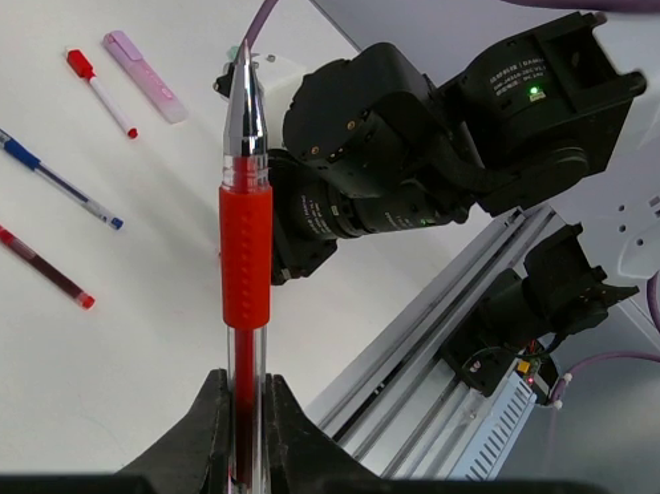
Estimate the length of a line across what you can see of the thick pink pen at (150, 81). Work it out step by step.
True size: about 11.6 cm
Edge pixels: (109, 33), (182, 119)
Size in pixels = sqrt((182 - 109)^2 + (119 - 33)^2) = 113 px
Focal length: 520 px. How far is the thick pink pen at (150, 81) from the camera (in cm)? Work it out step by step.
Distance from the camera = focal length * true size / size in pixels = 520 * 11.6 / 113 = 53.4 cm
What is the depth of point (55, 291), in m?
0.388
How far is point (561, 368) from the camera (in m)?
0.611
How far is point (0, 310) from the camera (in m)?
0.365
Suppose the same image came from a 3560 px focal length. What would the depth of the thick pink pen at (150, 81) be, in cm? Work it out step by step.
Distance from the camera = focal length * true size / size in pixels = 3560 * 11.6 / 113 = 365.5 cm
